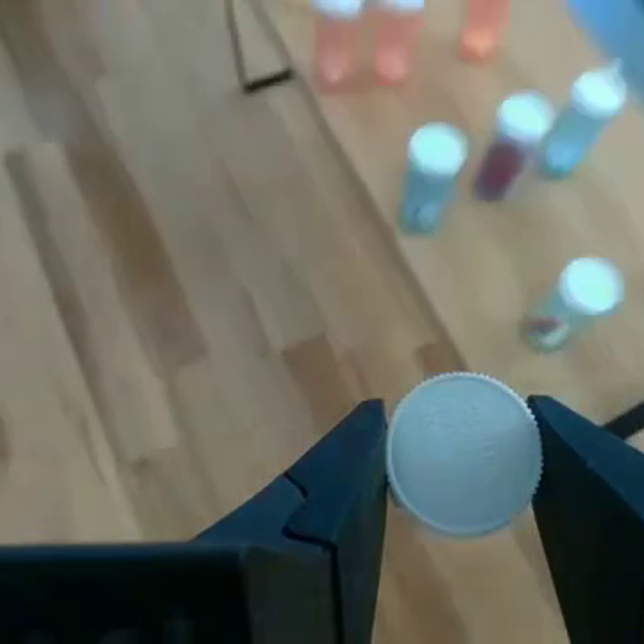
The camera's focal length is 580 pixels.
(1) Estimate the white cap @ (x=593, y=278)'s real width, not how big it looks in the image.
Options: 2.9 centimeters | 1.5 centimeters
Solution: 2.9 centimeters
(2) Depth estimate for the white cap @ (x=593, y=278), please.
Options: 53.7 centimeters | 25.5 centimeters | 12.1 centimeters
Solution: 25.5 centimeters
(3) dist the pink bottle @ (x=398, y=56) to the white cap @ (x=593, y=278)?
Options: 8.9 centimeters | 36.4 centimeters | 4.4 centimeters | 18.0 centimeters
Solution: 18.0 centimeters
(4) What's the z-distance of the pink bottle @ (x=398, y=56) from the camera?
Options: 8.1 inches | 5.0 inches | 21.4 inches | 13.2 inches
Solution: 13.2 inches
